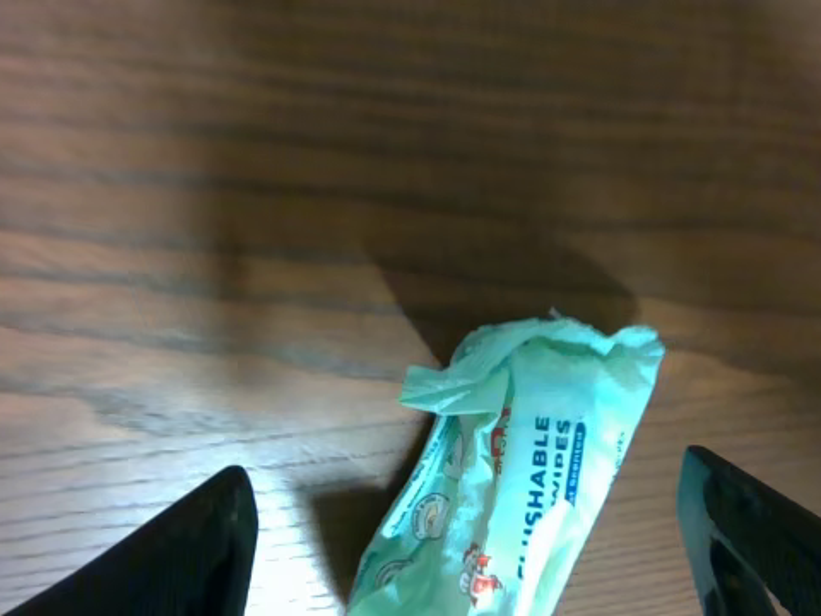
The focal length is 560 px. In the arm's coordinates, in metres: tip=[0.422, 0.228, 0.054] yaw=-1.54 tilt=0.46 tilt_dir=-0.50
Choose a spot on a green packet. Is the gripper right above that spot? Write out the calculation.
Green packet: pixel (537, 396)
Going straight down, the gripper lands at: (399, 425)
Offset right in the image ≈ 0.023 m
Offset up in the image ≈ 0.015 m
Image right, in the arm's axes = (cos(yaw), sin(yaw)) = (cos(-1.54), sin(-1.54)) = (0.031, -1.000)
Image up, in the arm's axes = (-sin(yaw), cos(yaw)) = (1.000, 0.031)
Move = offset right · image right + offset up · image up = 0.023 · (0.031, -1.000) + 0.015 · (1.000, 0.031) = (0.016, -0.023) m
Goal = tip + move = (0.422, 0.228) + (0.016, -0.023) = (0.438, 0.205) m
Length of the move = √(0.016² + (-0.023)²) = 0.028 m
Lined up (within 0.02 m)? 0.028 ≥ 0.02, so no
